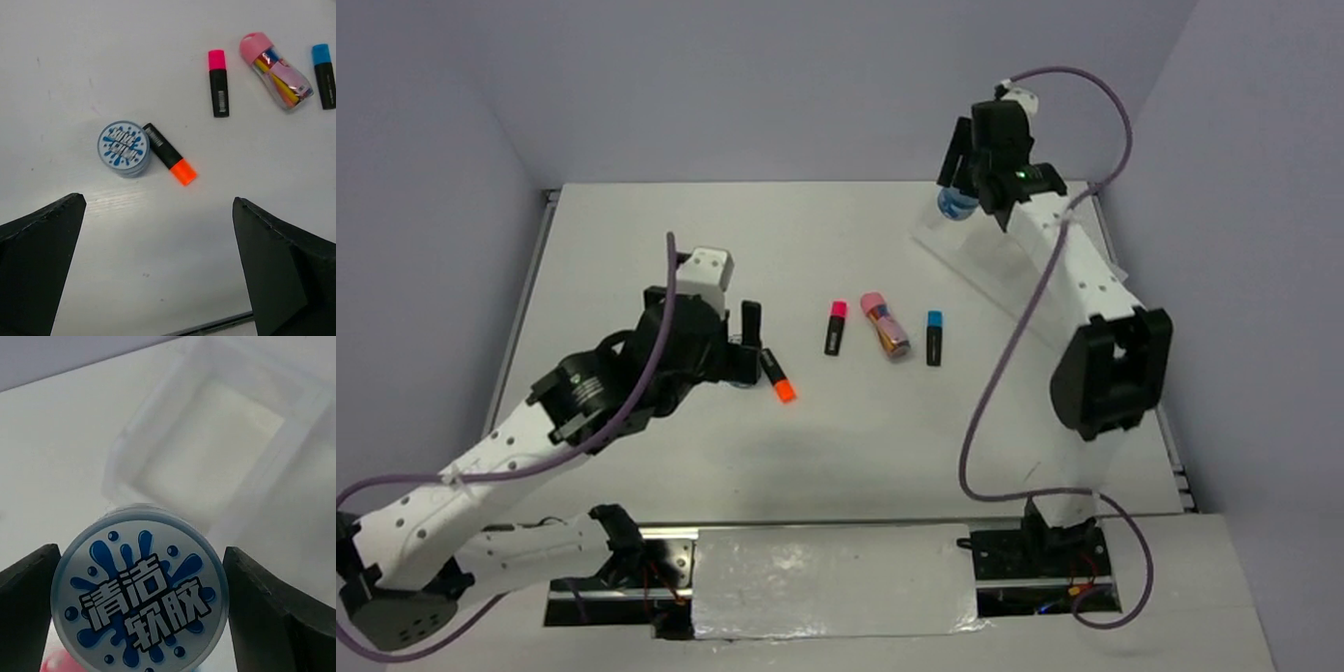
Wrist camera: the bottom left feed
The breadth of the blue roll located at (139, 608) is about fifty-seven millimetres.
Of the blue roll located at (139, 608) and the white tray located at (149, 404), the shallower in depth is the blue roll.
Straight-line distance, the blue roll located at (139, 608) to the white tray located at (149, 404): two hundred forty-four millimetres.
